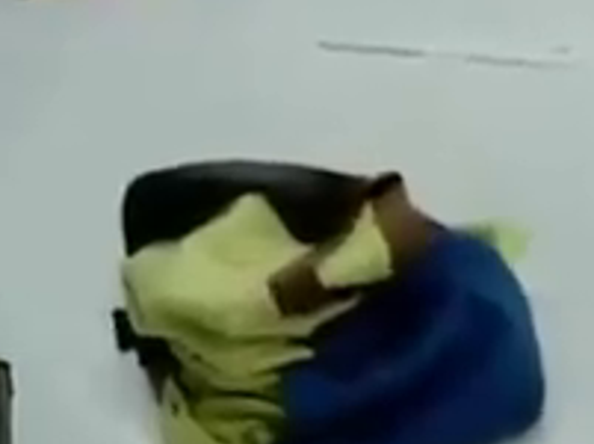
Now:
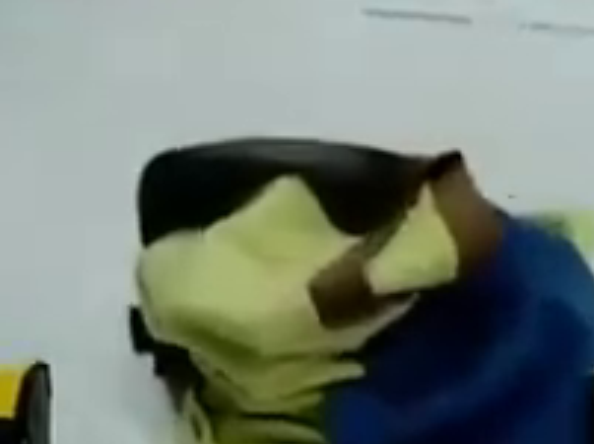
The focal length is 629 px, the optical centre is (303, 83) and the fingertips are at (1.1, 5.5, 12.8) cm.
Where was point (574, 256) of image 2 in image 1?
[499, 261]
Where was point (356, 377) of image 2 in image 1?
[307, 359]
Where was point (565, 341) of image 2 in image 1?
[490, 331]
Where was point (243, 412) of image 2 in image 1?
[215, 389]
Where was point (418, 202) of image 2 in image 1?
[361, 216]
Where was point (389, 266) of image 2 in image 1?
[336, 266]
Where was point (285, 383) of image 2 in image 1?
[250, 362]
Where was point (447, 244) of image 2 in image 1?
[383, 249]
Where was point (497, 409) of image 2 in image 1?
[430, 383]
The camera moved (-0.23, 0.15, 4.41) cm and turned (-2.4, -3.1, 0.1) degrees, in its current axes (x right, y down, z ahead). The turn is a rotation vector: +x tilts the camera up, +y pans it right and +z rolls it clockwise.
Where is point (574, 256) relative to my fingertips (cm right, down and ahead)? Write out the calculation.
Match in image 1: (499, 261)
Lens distortion: too large to triangulate
Estimated depth ≈ 21.9 cm
Right of the camera ≈ 10.4 cm
Down from the camera ≈ 6.6 cm
From the fingertips = (right, down, depth) − fingertips = (10.4, 6.6, 21.9) − (1.1, 5.5, 12.8) = (9.3, 1.1, 9.1) cm
Between the fingers? no
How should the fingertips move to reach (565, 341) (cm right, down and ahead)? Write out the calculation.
Match in image 1: (490, 331)
Lens distortion: too large to triangulate
Estimated depth ≈ 18.5 cm
Right of the camera ≈ 8.8 cm
Down from the camera ≈ 8.7 cm
From the fingertips = (right, down, depth) − fingertips = (8.8, 8.7, 18.5) − (1.1, 5.5, 12.8) = (7.7, 3.2, 5.7) cm
Between the fingers? no
